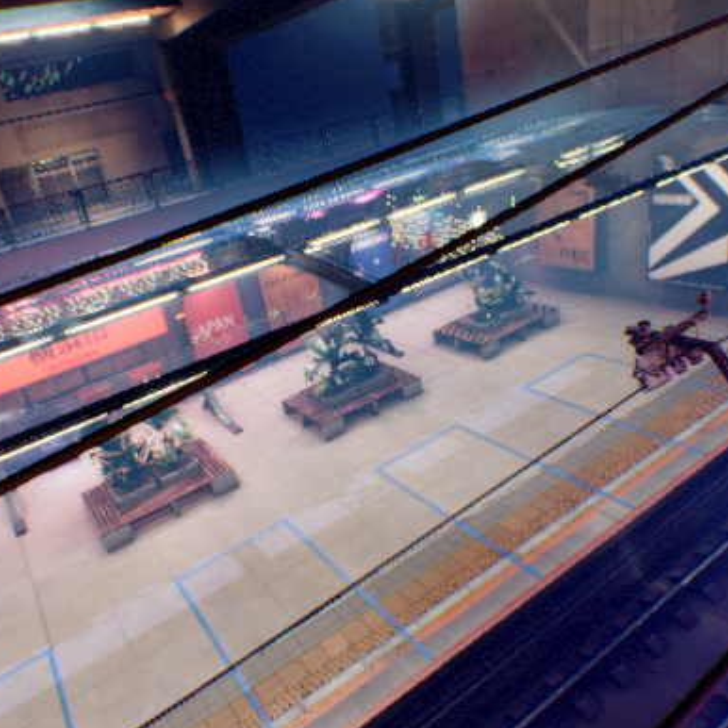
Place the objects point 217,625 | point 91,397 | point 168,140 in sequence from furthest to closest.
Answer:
point 168,140, point 91,397, point 217,625

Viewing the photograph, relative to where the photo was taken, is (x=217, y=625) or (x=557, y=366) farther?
(x=557, y=366)

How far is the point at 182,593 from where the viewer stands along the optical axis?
13546 millimetres

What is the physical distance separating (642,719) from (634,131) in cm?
1482

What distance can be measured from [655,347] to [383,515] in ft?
28.4

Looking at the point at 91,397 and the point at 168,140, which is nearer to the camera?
the point at 91,397

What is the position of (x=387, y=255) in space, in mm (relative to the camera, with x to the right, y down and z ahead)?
(904, -4771, 26962)

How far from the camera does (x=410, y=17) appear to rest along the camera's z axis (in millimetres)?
35208

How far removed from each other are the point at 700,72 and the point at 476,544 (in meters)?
16.6

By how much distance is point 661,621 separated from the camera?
12872 millimetres

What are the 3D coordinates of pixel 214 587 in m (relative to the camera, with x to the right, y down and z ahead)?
(-3.51, 5.17, 13.58)

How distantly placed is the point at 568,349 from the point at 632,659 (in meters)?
11.6

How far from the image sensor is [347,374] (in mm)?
19916

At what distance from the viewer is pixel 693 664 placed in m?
11.9

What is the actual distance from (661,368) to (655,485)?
26.7 feet

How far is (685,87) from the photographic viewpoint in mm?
20648

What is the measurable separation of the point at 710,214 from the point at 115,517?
2066 centimetres

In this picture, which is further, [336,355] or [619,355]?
[619,355]

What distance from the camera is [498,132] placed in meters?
27.0

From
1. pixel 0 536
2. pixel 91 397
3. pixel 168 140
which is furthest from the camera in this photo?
pixel 168 140

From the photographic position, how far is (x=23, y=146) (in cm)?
3498

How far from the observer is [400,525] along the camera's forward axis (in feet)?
48.1

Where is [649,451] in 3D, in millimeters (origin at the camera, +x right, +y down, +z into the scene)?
(7069, 2218, 15960)
